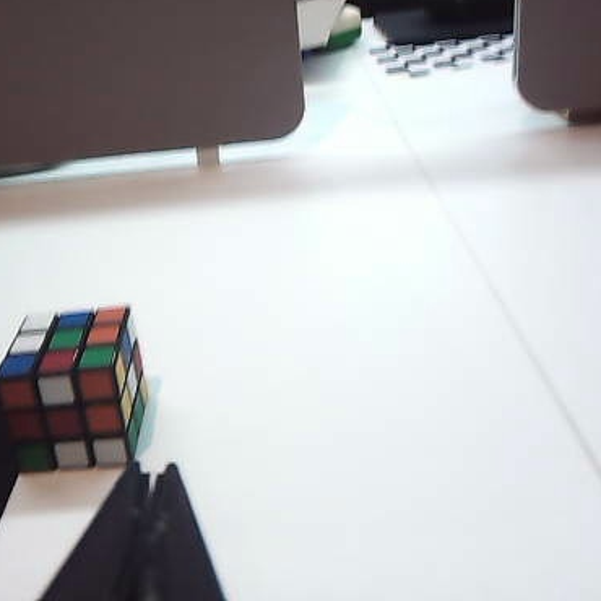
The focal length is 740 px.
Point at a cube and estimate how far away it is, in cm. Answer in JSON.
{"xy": [70, 377], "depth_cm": 33.9}
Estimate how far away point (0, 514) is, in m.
0.337
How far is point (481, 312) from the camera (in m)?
0.444
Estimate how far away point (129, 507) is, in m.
0.087
